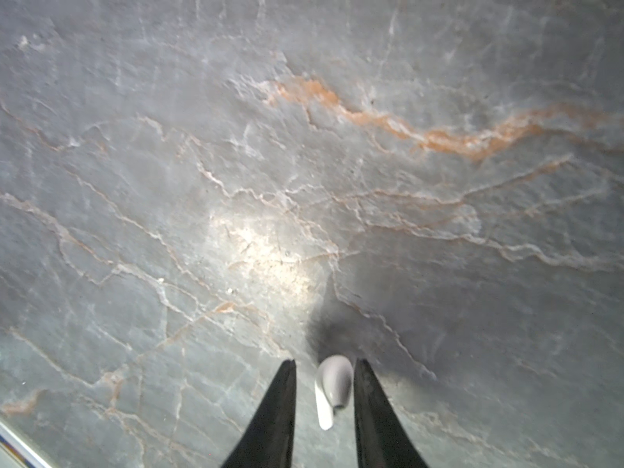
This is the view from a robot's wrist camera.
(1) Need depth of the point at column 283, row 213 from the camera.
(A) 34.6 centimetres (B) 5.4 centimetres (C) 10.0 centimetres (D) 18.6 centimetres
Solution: C
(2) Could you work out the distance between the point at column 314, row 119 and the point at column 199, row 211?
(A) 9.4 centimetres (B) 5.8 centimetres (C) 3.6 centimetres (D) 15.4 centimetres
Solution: B
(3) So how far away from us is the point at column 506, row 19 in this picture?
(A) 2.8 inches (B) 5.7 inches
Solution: A
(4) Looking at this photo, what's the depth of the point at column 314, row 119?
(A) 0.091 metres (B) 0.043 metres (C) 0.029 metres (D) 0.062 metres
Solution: A
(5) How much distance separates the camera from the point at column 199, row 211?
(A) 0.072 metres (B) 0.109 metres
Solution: B
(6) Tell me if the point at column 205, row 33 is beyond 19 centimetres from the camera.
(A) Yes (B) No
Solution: B
